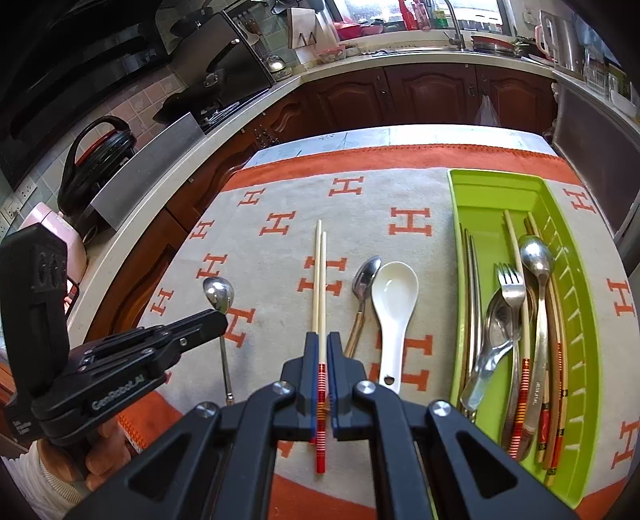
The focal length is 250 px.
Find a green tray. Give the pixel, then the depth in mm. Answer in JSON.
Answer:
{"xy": [499, 192], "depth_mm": 201}

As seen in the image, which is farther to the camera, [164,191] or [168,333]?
[164,191]

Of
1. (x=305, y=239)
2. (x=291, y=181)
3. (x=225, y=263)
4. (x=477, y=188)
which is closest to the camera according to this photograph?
(x=477, y=188)

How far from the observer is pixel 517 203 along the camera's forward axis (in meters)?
0.198

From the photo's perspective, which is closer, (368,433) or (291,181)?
(368,433)

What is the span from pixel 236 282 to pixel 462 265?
0.245 m

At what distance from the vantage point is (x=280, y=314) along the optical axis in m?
0.239

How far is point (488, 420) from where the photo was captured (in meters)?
0.122

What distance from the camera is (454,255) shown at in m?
0.210

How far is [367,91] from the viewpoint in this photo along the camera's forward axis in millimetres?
772

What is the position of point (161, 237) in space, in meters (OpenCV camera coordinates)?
(-0.341, -0.081, 0.437)

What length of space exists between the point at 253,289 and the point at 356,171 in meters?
0.226

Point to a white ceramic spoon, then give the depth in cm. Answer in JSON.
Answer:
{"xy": [394, 296], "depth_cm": 20.2}

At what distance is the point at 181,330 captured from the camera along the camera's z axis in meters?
0.137

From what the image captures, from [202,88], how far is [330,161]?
60.4 centimetres

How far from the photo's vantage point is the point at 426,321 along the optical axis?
0.608 ft

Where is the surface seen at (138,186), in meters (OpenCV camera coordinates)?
(-0.397, -0.195, 0.396)

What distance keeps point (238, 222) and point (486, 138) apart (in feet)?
1.494

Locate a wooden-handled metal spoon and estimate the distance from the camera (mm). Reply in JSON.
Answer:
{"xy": [367, 275], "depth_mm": 223}

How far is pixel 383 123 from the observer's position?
875 millimetres
